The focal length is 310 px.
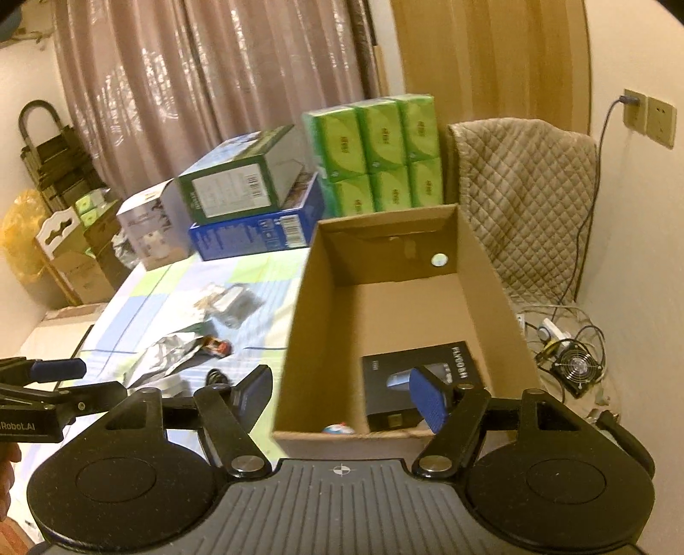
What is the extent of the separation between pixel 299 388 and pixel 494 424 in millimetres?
244

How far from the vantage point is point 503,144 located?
1.982 ft

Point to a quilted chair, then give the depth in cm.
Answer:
(526,192), 65.6 cm

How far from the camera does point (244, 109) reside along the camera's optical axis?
1382 mm

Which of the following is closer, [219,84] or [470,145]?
[470,145]

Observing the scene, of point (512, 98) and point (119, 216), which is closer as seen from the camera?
point (512, 98)

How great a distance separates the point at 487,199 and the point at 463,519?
763mm

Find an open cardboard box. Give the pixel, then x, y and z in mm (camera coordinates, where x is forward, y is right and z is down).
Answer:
[492,278], at (322, 166, -20)

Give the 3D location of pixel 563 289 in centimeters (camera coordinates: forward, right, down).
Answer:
(78.2, 65.8, -2.1)

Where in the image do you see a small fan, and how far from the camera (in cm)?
(575, 367), 61.6 cm

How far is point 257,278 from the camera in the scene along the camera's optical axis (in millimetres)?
621

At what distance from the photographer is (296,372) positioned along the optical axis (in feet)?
1.00

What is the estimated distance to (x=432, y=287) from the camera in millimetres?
504

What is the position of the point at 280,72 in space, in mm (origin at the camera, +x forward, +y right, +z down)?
(1258, -288, -1084)

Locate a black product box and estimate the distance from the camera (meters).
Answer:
[393,372], 0.347 meters

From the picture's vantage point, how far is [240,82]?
1.28 meters

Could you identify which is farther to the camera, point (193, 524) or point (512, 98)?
point (512, 98)

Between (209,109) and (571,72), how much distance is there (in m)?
1.54

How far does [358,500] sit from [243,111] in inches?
68.28

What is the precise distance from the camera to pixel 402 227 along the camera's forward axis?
46.4 centimetres

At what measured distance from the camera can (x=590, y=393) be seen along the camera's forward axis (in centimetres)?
57.7
